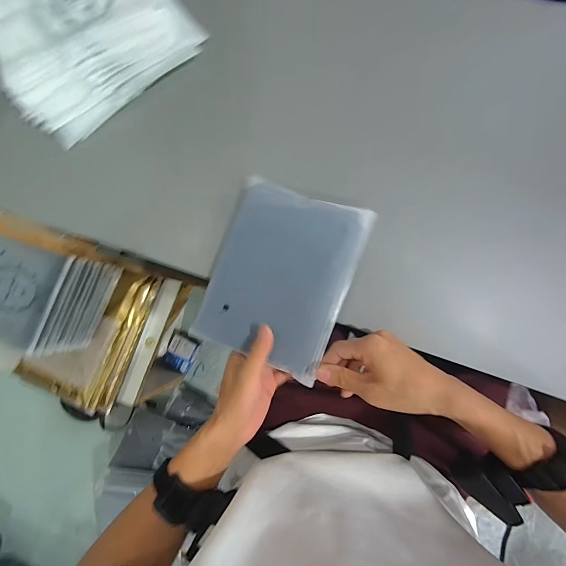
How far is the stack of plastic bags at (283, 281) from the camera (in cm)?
36.9
